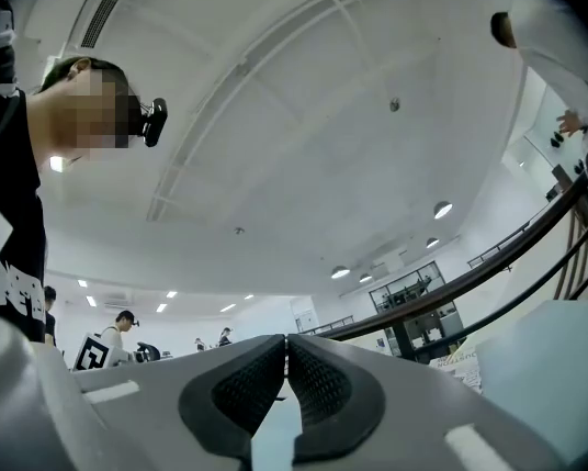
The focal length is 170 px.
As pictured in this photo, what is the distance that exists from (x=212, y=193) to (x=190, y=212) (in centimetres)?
65.2

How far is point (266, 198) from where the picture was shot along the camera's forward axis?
3349 millimetres

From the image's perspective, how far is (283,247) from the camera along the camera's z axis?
491.2cm

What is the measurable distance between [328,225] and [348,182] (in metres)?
1.41

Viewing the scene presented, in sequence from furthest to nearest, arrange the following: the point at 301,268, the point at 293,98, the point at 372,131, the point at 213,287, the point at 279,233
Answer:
the point at 301,268 → the point at 279,233 → the point at 213,287 → the point at 372,131 → the point at 293,98

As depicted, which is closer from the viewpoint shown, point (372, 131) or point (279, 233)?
point (372, 131)

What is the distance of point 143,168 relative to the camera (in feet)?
6.09

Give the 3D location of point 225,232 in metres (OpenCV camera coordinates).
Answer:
(-1.625, -0.095, 3.742)

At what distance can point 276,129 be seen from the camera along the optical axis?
2310mm

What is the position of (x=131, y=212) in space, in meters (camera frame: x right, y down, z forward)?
(-2.946, -0.495, 2.242)

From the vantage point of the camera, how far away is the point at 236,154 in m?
2.42

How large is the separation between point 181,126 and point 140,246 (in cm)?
217.2

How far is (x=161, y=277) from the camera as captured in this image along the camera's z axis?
2462 mm

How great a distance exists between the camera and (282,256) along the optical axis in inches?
193.18

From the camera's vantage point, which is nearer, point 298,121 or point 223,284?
point 298,121

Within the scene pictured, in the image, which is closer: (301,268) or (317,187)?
(317,187)

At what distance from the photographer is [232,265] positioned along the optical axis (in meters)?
3.72

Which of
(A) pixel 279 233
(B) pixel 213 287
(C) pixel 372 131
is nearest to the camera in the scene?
(C) pixel 372 131

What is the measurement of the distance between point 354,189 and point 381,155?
3.184 feet

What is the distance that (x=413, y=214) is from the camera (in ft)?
16.92

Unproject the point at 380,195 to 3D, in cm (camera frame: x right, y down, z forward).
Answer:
(229.9, -108.0, 416.9)

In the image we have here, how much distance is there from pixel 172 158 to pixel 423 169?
5.36 metres

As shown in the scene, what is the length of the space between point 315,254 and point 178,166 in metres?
4.68
